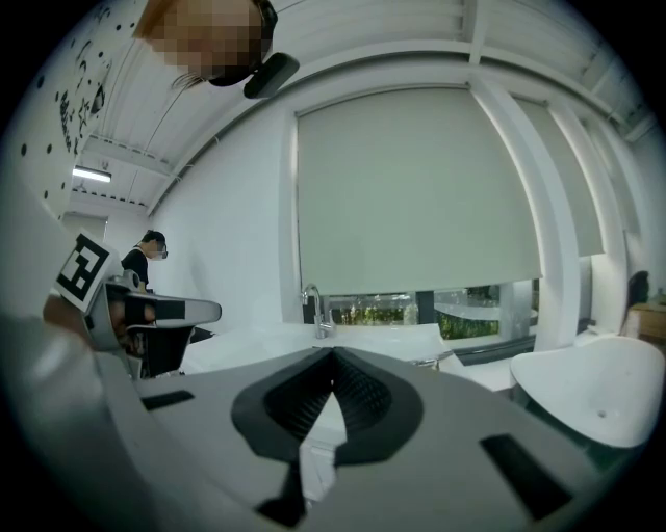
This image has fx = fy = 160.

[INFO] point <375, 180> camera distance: 85.7 centimetres
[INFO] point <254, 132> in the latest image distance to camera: 99.5 centimetres
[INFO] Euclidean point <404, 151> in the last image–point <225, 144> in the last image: 164.8 centimetres
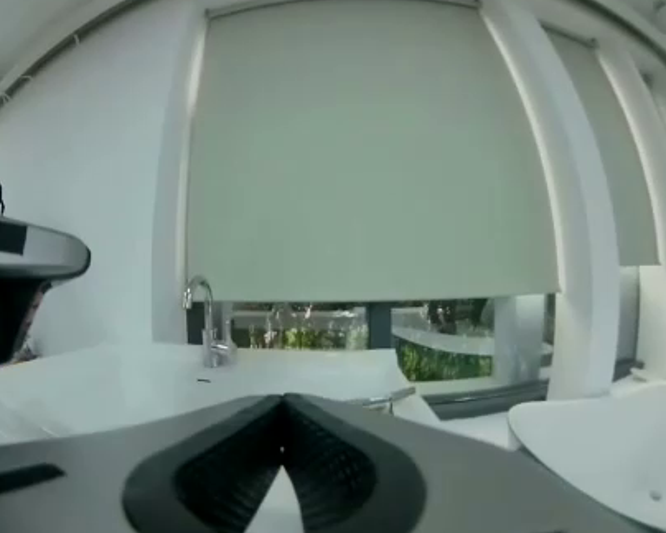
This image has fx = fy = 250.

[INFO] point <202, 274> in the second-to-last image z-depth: 114.0 centimetres
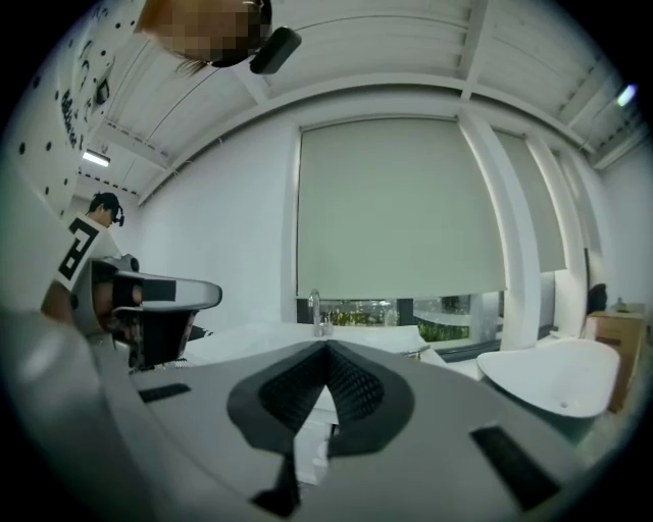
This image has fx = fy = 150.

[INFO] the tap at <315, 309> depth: 75.0 centimetres
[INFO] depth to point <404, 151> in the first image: 79.2 centimetres
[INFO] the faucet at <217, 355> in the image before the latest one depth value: 61.1 centimetres
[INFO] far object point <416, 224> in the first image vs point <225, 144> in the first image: point <225, 144> in the first image
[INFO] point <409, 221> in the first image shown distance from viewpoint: 79.4 centimetres
